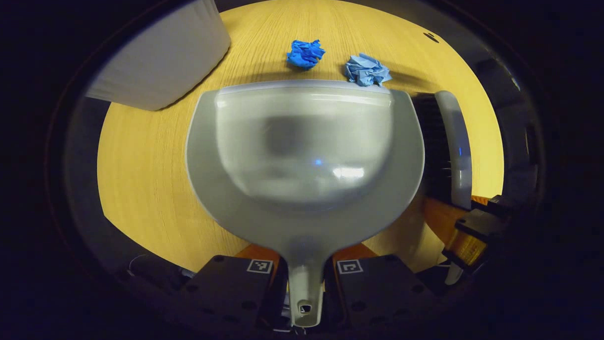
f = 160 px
At what distance from the camera does the dustpan @ (305, 157) appear?
14cm.
How far is it from the spot at pixel (273, 215) over to the spot at pixel (300, 159)?
6cm.
Looking at this photo, what's the depth of the spot at pixel (202, 185)?
11cm.
distance from camera to the spot at pixel (204, 135)?
13cm.
